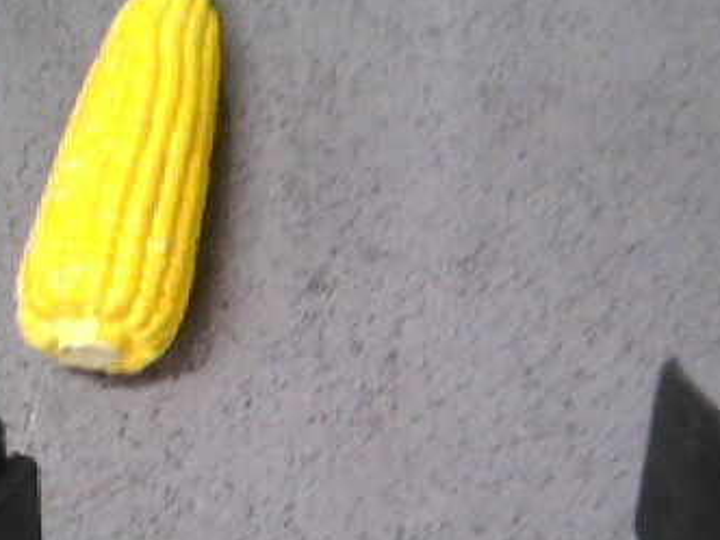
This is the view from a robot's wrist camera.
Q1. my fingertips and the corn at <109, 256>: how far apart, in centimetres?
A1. 20 centimetres

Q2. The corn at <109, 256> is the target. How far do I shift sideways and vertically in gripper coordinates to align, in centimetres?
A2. 6 centimetres left and 6 centimetres down

